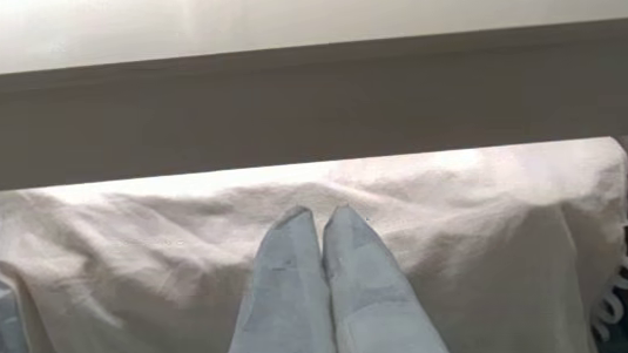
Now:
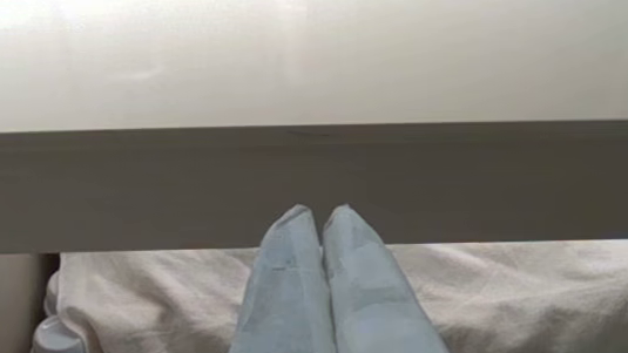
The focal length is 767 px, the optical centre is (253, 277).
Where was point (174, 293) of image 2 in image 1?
[95, 244]
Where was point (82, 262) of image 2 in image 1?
[15, 223]
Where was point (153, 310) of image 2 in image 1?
[78, 260]
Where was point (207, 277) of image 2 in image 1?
[126, 228]
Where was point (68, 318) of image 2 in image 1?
[0, 272]
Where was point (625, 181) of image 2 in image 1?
[434, 93]
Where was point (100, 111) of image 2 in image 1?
out of view
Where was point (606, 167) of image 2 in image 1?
[414, 81]
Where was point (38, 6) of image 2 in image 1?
out of view
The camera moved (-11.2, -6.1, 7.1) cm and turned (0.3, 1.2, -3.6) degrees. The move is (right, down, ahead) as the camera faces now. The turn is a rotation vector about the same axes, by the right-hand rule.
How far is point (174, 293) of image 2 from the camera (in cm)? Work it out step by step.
In image 1: (95, 244)
Lens distortion: small
Without the rotation = (95, 244) rotated by (-0.3, -1.2, 3.6) degrees = (81, 237)
Shift in x = 81 − 174 = -93 px
Pixels from centre = 81 − 253 = -172 px
Depth = (focal length × move right − pixels from centre × move ahead) ÷ shift = (767 × (-11.2) − (-172) × 7.1) ÷ (-93) = (-8590.4 − (-1221.2)) ÷ (-93) = -7369.2 ÷ (-93) = 79.2 cm
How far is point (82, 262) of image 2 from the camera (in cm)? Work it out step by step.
In image 1: (15, 223)
Lens distortion: small
Without the rotation = (15, 223) rotated by (-0.3, -1.2, 3.6) degrees = (1, 211)
Shift in x = 1 − 82 = -81 px
Pixels from centre = 1 − 253 = -252 px
Depth = (focal length × move right − pixels from centre × move ahead) ÷ shift = (767 × (-11.2) − (-252) × 7.1) ÷ (-81) = (-8590.4 − (-1789.2)) ÷ (-81) = -6801.2 ÷ (-81) = 84.0 cm
